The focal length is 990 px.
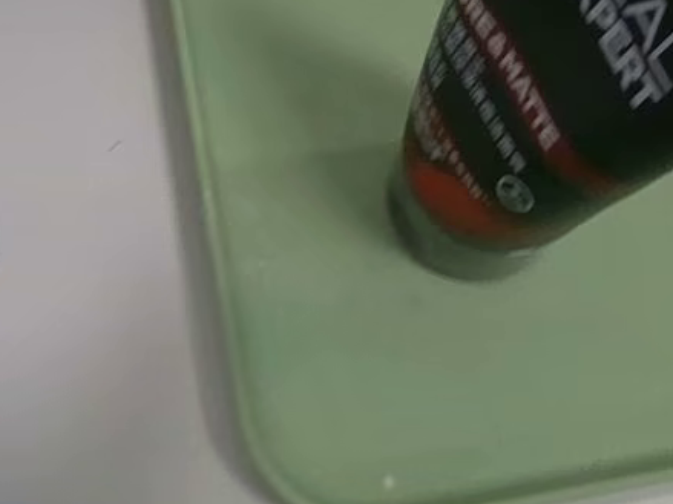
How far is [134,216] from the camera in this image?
0.27 meters

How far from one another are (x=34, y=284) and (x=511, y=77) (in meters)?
0.14

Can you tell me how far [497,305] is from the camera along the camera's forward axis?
0.27 meters

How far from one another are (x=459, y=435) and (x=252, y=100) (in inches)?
4.33

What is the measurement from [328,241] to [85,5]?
4.04 inches

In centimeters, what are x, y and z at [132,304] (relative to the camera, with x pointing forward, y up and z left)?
(26.1, -1.4, 5.5)

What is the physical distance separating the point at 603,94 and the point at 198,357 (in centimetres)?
12.7

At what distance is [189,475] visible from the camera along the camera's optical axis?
0.811ft

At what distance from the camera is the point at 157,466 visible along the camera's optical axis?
24.7cm

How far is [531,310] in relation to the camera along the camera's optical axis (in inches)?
10.73

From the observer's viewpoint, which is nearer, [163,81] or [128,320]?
[128,320]

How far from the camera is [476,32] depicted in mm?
208

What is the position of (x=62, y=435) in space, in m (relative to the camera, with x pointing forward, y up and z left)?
(0.247, -0.046, 0.070)

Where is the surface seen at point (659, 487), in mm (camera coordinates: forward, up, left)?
(261, -61, -83)

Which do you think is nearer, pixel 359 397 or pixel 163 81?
pixel 359 397

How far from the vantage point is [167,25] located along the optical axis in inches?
11.45

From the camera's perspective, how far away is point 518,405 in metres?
0.26

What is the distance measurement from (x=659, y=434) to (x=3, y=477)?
0.17 m

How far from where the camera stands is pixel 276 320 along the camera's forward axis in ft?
0.86

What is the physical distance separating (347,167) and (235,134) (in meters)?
0.03
